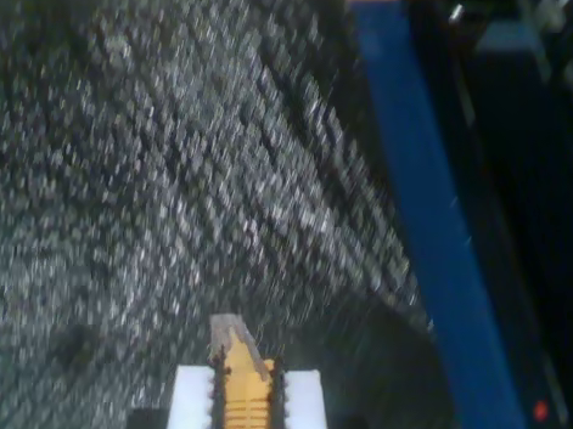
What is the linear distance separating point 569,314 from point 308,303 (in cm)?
19.3

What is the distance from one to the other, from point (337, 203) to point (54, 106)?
19.1 centimetres

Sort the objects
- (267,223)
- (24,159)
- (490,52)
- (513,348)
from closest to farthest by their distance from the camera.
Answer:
(24,159) < (267,223) < (513,348) < (490,52)

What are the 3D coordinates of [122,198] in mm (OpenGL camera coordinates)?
(-100, 10, -448)

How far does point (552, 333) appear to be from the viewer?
1.704 feet

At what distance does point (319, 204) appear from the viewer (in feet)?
1.611

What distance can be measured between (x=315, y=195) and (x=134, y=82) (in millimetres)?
139

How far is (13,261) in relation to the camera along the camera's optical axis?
41.6 cm

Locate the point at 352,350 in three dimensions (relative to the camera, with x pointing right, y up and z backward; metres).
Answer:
(0.041, -0.086, -0.469)

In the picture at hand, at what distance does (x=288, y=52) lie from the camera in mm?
519

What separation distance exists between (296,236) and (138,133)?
0.120m

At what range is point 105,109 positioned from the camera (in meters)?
0.462

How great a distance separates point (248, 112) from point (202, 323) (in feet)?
0.479

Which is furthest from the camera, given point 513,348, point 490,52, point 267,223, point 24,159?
point 490,52

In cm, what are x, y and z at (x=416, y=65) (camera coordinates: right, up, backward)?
(10.5, 12.0, -60.6)

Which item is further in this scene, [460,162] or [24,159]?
[460,162]

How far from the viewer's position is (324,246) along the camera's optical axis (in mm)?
484

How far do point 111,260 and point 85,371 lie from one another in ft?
0.215

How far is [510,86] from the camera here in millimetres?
580

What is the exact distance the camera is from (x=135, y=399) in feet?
1.369

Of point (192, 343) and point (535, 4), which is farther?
point (535, 4)

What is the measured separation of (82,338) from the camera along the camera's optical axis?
0.417 meters

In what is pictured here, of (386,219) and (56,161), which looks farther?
(386,219)
